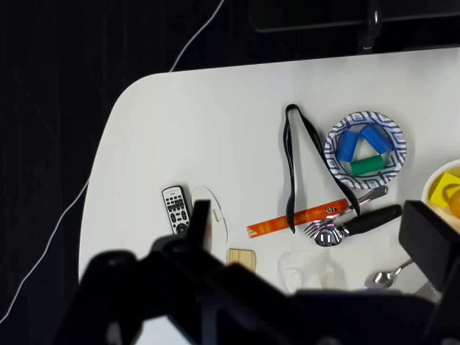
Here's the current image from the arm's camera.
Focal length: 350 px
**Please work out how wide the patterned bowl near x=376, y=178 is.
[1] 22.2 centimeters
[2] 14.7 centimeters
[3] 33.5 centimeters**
2

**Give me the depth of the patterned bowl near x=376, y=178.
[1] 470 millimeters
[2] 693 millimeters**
2

